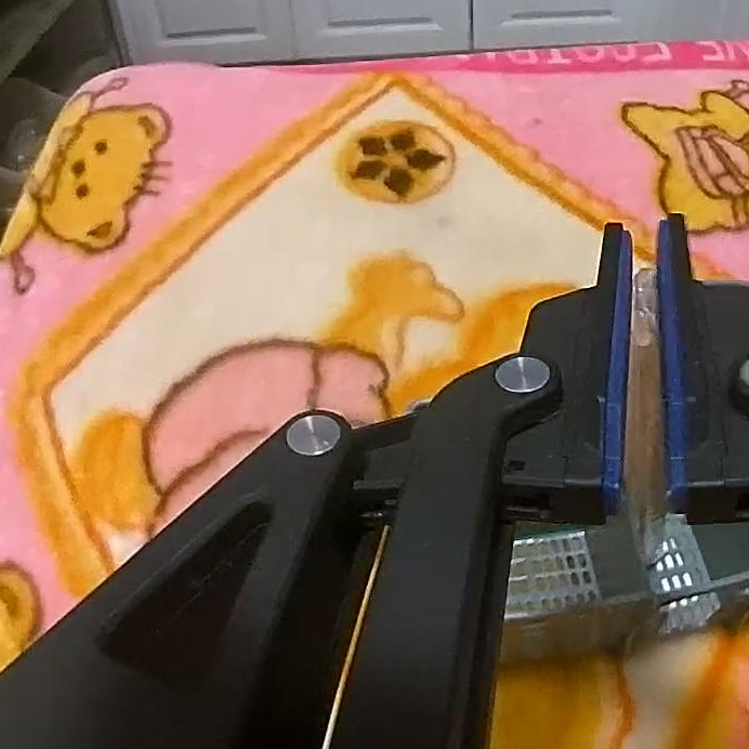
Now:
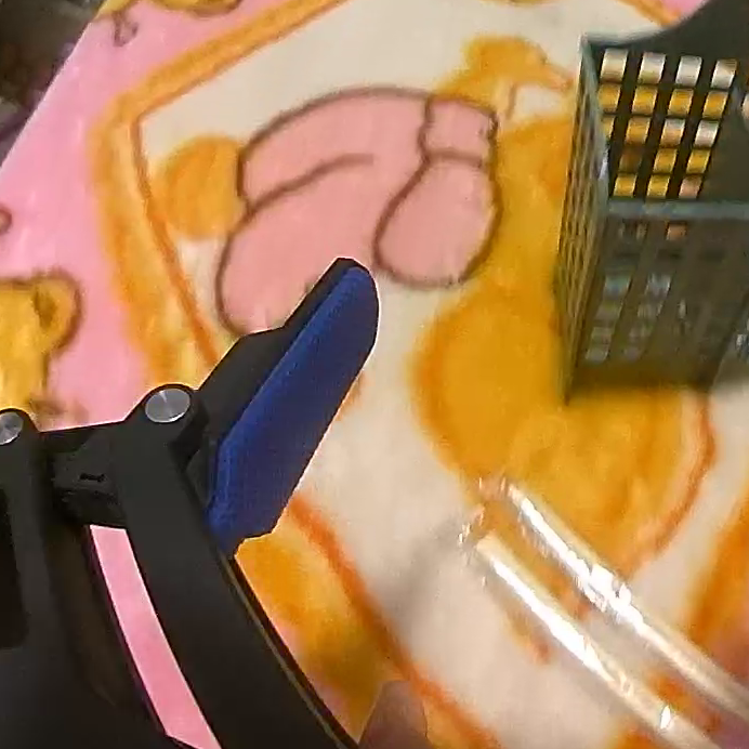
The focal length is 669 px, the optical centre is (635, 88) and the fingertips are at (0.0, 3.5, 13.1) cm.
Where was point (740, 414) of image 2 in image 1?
[658, 676]
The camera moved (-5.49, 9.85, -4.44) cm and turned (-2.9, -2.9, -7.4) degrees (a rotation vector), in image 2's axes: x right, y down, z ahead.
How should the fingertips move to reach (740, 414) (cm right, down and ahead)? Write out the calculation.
Same point in image 1: (658, 676)
Lens distortion: too large to triangulate
Depth by eye ≈ 25.3 cm
Right of the camera ≈ 4.4 cm
Down from the camera ≈ 13.6 cm
From the fingertips = (right, down, depth) − fingertips = (4.4, 13.6, 25.3) − (0.0, 3.5, 13.1) = (4.4, 10.1, 12.2) cm
Is that point where the fingertips would close? no
